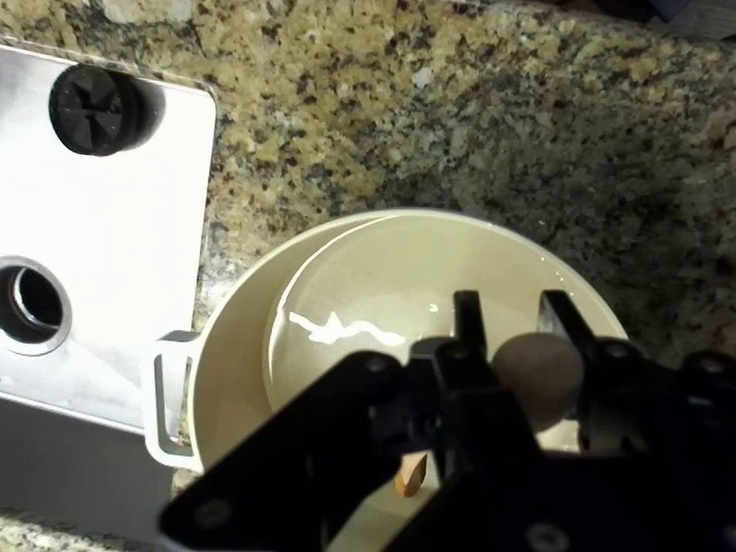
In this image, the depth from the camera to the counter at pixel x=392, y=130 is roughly 14.3 inches.
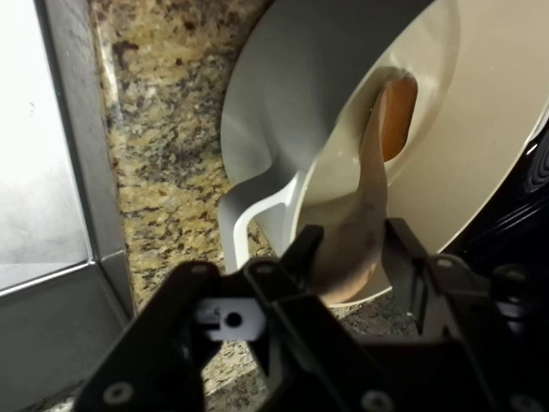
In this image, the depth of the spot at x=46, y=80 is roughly 13.7 inches.
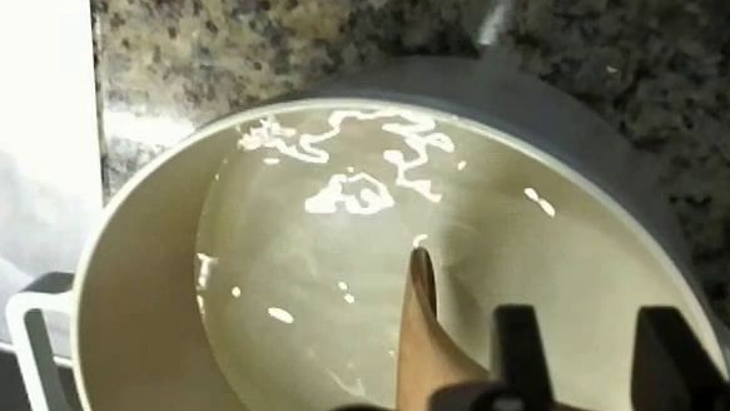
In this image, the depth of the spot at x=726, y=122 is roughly 13.9 inches.
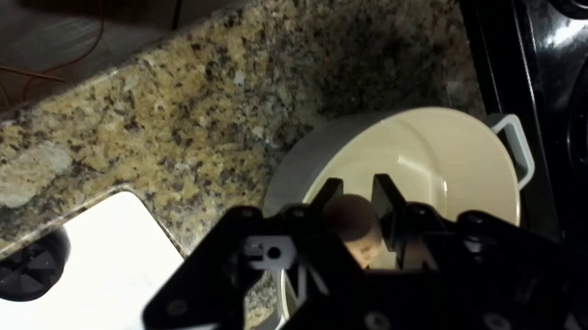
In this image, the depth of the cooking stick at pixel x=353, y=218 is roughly 5.2 inches.
